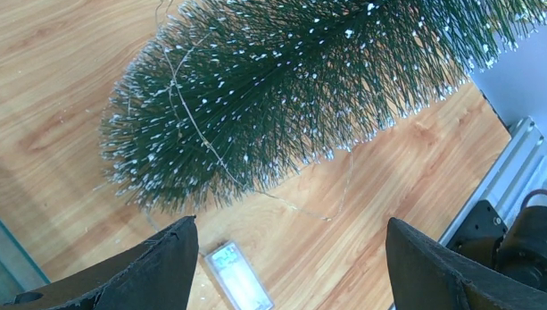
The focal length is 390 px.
Checking: how far is the point at (287, 252) from my camera right now? Use cm. No need to be exact. Digits only.
=> 40
Is distance camera to the point at (355, 65) smaller than 40 centimetres? (Y/N)
=> Y
Based on this photo, what's the distance between the point at (324, 72) and the point at (102, 222)? Use cm. No need to be exact. Digits only.
=> 26
Please report the distance between the lens and the point at (232, 241). Use cm. No need to be exact. Digits only.
=> 37
What is the distance between the camera and the point at (102, 222)? Use cm. No need to be exact. Digits only.
=> 34
